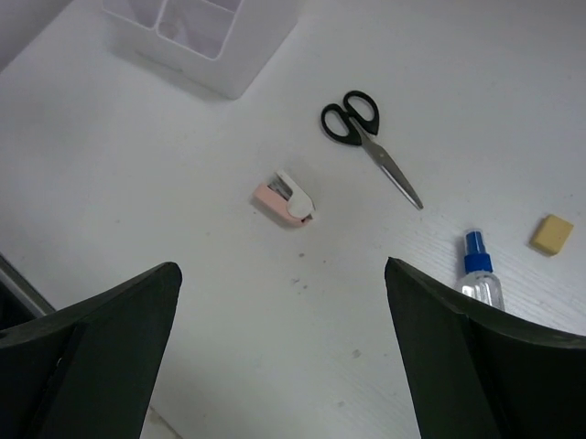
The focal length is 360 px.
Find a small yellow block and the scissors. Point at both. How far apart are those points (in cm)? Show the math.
Small yellow block: at (551, 232), depth ≈ 33.1 cm
Scissors: at (366, 137), depth ≈ 39.7 cm
Gap in the image plane ≈ 18.9 cm
Depth gap = 39.7 - 33.1 = 6.6 cm
Distance = √(gap in the image plane² + depth gap²) = √(18.9² + 6.6²) = 20.0 cm
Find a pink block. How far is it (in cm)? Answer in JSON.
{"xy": [286, 198], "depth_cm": 37.2}
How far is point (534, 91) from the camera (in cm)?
38.9
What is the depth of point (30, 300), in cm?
39.6
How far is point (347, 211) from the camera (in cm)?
37.9
